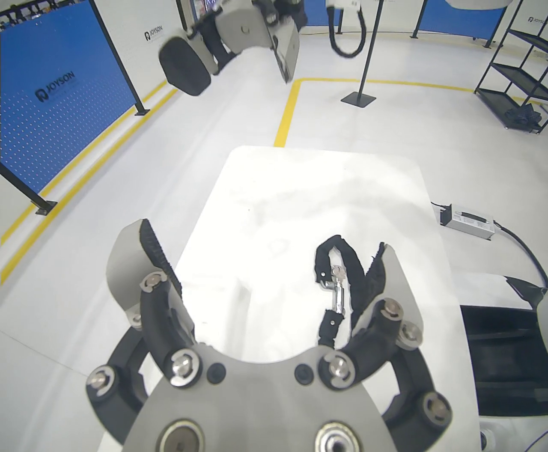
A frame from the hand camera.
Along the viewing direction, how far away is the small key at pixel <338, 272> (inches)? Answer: 17.1 in.
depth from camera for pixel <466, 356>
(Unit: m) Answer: 0.328 m.
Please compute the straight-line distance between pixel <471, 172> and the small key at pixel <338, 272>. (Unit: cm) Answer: 186.6 cm.
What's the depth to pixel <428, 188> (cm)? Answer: 142.0 cm.
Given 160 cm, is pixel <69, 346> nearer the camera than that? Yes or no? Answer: Yes.
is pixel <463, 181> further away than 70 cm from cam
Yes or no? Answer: Yes.
